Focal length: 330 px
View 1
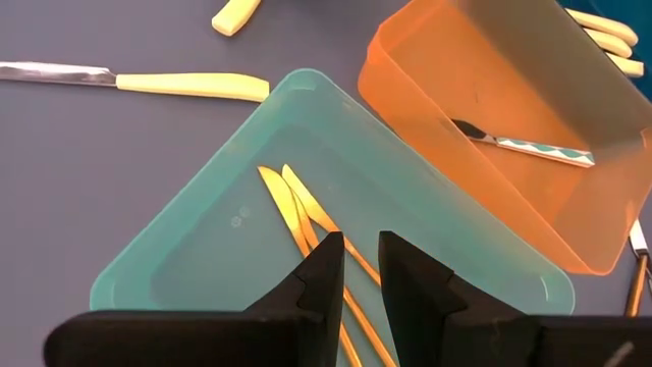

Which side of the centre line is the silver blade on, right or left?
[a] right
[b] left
b
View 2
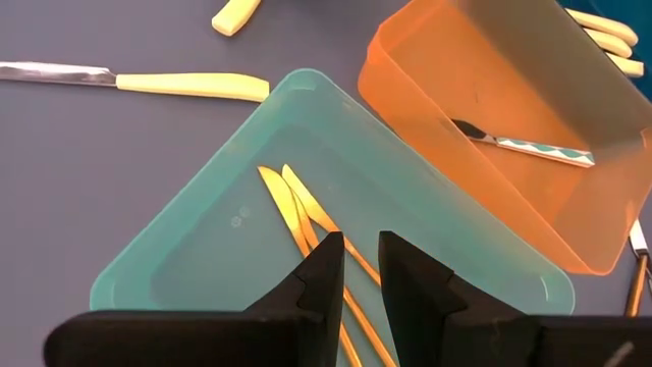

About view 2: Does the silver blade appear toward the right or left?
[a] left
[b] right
a
